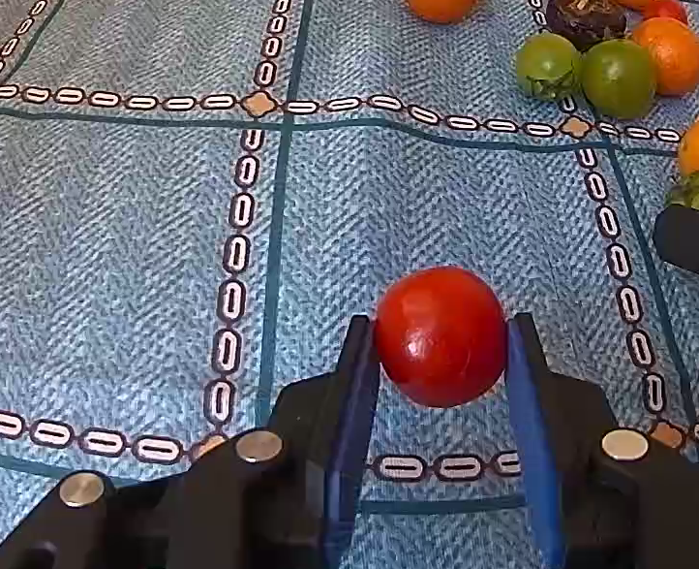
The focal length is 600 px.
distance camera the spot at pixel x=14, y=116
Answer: roughly 0.205 m
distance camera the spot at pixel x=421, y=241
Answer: roughly 0.190 m
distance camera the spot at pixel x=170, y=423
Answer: roughly 0.156 m
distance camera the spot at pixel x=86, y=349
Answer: roughly 0.165 m
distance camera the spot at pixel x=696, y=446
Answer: roughly 0.156 m
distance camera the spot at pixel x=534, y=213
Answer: roughly 0.202 m
